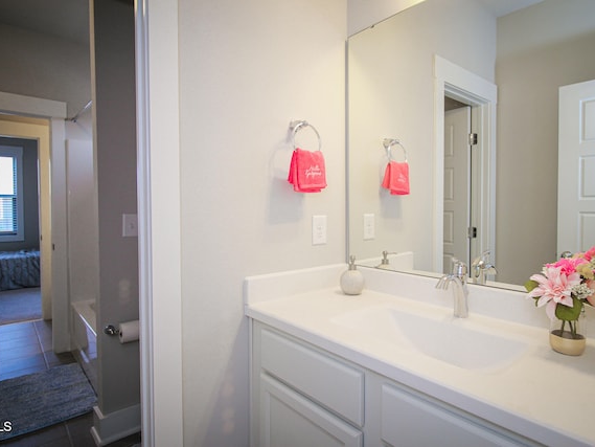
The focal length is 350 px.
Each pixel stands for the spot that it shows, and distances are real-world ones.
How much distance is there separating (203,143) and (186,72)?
232 mm

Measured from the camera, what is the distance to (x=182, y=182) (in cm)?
117

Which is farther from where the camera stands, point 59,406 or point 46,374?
point 46,374

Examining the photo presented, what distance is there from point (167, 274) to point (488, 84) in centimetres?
126

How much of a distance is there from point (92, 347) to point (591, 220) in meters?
2.50

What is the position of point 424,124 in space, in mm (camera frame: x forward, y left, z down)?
(1453, -530, -415)

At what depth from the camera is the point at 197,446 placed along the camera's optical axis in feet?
4.07

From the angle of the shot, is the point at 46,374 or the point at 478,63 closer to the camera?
the point at 478,63

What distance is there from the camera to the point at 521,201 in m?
1.13

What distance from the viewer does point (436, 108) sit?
1.42 metres

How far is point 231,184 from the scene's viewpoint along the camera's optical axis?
4.21 feet

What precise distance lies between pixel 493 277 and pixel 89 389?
258 cm

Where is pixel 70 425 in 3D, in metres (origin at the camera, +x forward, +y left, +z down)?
(2.05, 1.28, 1.14)

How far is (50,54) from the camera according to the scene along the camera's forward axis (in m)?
3.06

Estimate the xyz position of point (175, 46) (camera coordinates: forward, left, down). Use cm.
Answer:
(114, 39, -56)

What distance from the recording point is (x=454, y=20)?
4.34 ft

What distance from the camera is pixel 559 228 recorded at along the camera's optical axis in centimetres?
104

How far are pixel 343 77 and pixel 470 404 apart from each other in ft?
4.64

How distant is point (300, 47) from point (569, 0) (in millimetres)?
920

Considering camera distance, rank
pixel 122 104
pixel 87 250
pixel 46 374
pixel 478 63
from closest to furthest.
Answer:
1. pixel 478 63
2. pixel 122 104
3. pixel 46 374
4. pixel 87 250

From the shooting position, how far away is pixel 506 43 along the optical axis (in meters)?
1.17

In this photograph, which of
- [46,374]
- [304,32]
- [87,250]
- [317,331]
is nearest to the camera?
[317,331]

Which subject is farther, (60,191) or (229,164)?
(60,191)
